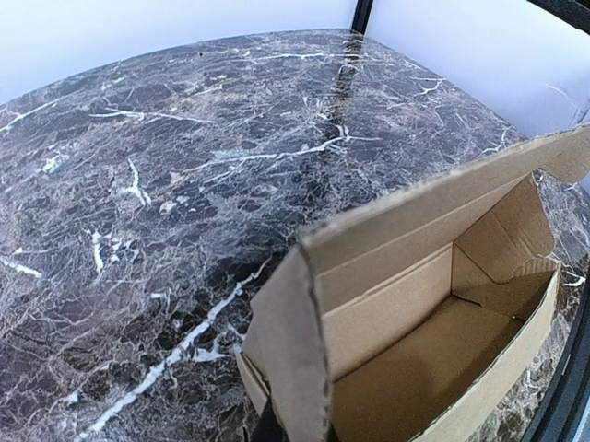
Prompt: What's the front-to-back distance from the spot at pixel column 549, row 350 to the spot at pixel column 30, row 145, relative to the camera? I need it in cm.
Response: around 8.2 cm

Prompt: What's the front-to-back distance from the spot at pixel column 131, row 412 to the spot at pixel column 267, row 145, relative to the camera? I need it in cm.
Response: around 17.2 cm

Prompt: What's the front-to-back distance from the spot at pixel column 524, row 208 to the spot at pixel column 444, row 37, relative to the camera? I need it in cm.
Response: around 43.2 cm

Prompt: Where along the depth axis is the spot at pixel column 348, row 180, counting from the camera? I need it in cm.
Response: around 30.4 cm

